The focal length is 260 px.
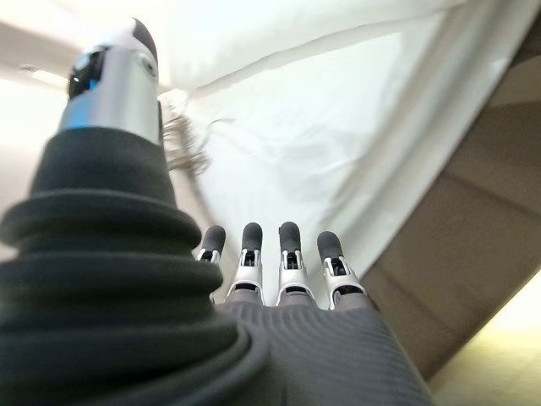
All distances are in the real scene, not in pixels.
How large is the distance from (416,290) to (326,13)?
1.588 ft

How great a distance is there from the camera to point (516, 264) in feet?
1.179

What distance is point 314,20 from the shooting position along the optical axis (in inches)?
19.14

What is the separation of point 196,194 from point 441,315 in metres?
0.659

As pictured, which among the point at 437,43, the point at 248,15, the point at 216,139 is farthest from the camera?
the point at 216,139

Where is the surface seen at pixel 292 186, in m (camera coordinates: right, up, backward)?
(0.072, 0.003, -0.489)

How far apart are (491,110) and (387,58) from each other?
0.574 feet

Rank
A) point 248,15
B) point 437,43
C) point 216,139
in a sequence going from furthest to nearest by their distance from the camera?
point 216,139 → point 248,15 → point 437,43

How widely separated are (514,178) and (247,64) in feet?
1.990

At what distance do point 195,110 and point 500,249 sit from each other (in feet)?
3.170

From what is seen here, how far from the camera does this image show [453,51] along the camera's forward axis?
37.0cm

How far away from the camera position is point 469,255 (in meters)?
0.397

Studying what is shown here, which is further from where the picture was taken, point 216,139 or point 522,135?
point 216,139

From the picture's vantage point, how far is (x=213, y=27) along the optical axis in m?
0.718

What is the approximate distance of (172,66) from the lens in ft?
3.436

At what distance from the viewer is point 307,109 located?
0.501m

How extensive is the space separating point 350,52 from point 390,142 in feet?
0.546

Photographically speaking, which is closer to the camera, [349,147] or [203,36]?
[349,147]

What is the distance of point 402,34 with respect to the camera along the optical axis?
1.241ft

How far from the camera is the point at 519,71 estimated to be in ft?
1.254

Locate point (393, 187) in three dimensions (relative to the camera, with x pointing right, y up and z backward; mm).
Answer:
(228, 1, -436)

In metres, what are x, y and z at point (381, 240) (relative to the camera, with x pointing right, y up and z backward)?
(0.227, -0.093, -0.474)
